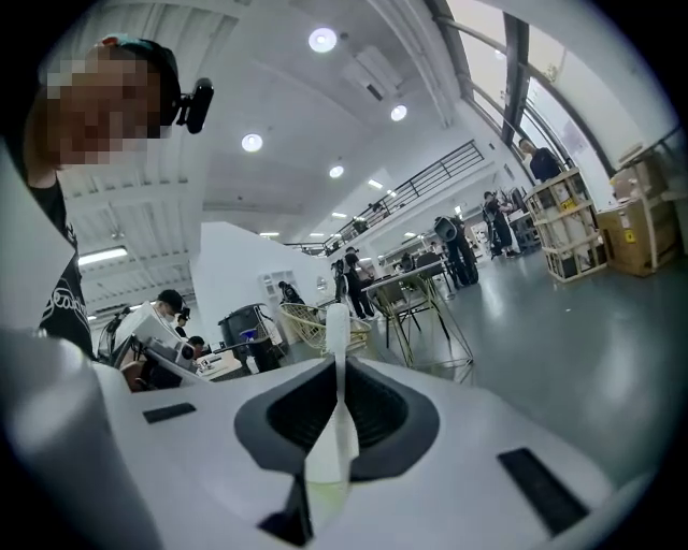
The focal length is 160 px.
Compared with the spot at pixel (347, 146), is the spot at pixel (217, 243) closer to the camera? Yes.
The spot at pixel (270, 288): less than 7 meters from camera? Yes.
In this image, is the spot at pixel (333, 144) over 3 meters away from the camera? Yes.
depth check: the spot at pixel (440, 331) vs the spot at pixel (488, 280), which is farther The spot at pixel (488, 280).
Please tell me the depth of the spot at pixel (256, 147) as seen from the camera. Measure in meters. ~3.11 meters.
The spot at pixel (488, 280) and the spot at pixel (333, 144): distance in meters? ~5.66 meters.
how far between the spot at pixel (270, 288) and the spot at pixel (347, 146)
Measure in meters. ~5.20 meters.
